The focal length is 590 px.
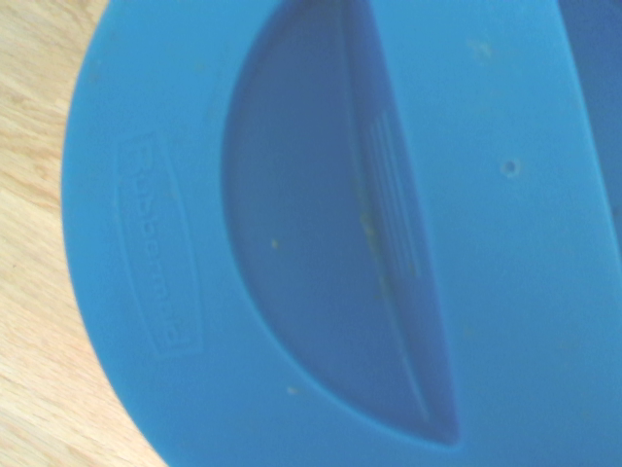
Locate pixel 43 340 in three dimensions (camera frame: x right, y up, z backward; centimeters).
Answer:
(-14.7, -5.8, -32.7)

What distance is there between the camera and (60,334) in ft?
1.076

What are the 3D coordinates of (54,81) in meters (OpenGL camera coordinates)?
(-0.146, 0.088, -0.340)

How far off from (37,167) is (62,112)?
35 mm

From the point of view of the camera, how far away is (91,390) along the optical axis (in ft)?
1.069

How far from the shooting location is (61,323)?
0.328 meters

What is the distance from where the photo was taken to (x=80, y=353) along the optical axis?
1.074 feet

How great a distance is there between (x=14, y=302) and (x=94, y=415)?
7.7cm

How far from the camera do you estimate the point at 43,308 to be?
1.078 ft

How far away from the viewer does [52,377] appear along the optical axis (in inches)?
12.82

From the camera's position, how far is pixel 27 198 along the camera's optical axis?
13.14 inches

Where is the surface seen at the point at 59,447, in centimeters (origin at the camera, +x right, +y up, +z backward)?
(-13.6, -11.5, -32.2)

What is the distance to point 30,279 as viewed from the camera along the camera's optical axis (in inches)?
12.98

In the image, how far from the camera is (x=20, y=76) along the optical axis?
340mm
